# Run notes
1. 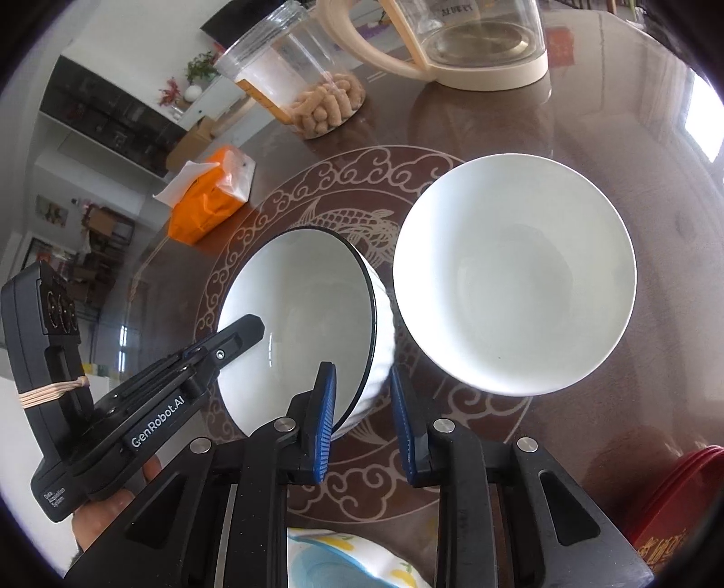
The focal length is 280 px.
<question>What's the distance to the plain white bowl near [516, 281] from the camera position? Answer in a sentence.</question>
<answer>From the viewpoint of this photo, the plain white bowl near [516, 281] is 130 millimetres away.</answer>
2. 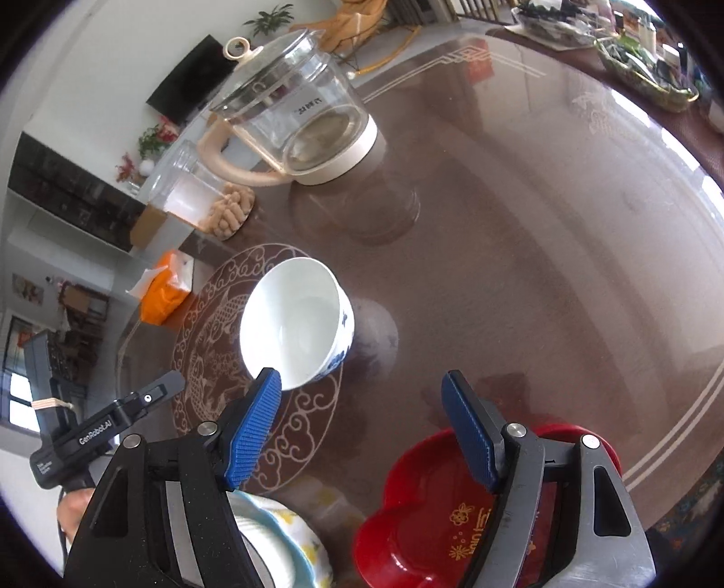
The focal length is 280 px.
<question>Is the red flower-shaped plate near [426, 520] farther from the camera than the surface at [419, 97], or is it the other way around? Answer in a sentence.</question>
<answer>In terms of distance to the camera, between the red flower-shaped plate near [426, 520] and the surface at [419, 97] the larger belongs to the surface at [419, 97].</answer>
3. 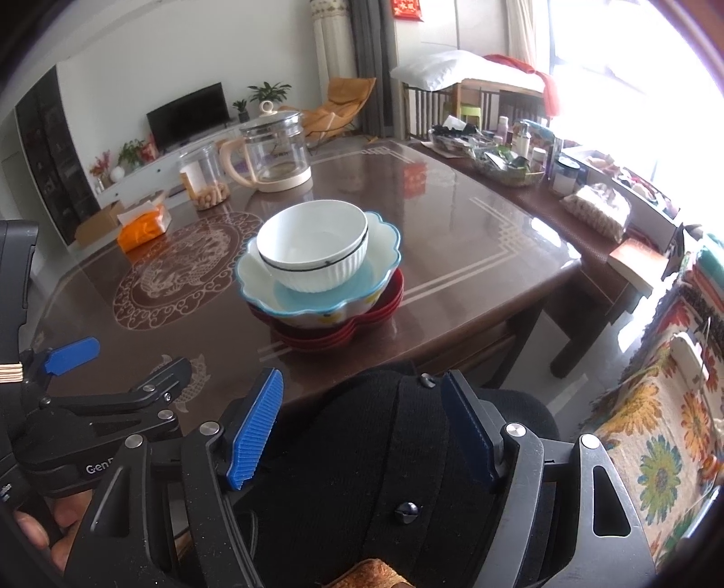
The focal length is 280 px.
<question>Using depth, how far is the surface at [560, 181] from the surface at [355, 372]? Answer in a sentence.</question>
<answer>The distance separating the surface at [560, 181] and the surface at [355, 372] is roughly 810 millimetres.</answer>
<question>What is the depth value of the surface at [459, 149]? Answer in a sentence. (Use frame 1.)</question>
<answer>The surface at [459, 149] appears at a camera distance of 191 millimetres.</answer>
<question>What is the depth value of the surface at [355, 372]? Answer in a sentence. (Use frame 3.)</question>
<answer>From the look of it, the surface at [355, 372] is 284 millimetres from the camera.</answer>
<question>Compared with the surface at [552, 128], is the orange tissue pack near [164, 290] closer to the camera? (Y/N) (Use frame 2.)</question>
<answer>N</answer>
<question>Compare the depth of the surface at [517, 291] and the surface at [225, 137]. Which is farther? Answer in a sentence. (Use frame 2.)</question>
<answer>When the surface at [517, 291] and the surface at [225, 137] are compared by camera distance, the farther is the surface at [225, 137].</answer>
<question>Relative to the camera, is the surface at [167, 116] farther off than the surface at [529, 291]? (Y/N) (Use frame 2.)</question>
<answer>Y</answer>
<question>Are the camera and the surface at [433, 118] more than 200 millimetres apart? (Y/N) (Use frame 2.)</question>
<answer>Y</answer>
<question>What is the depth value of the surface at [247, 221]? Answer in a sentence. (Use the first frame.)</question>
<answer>The distance from the camera to the surface at [247, 221] comes out to 308 millimetres.</answer>
